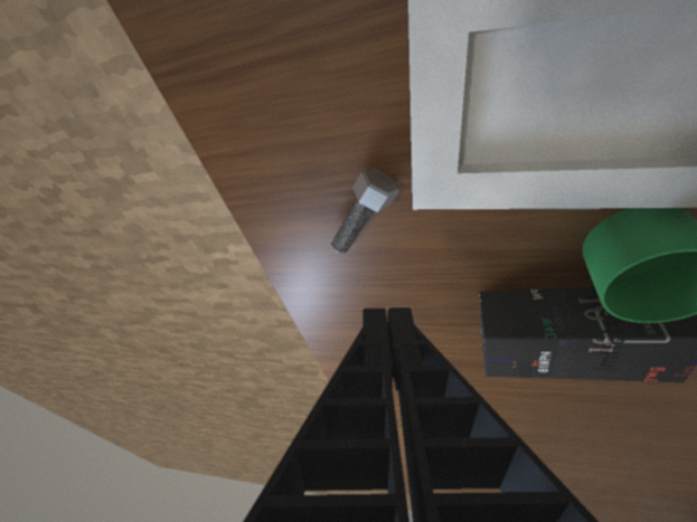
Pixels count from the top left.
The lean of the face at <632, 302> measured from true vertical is 1°.
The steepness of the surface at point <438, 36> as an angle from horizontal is 0°.
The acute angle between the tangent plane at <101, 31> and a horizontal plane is 0°.
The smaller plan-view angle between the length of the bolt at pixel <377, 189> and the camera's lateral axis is 65°.
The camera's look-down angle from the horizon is 44°.
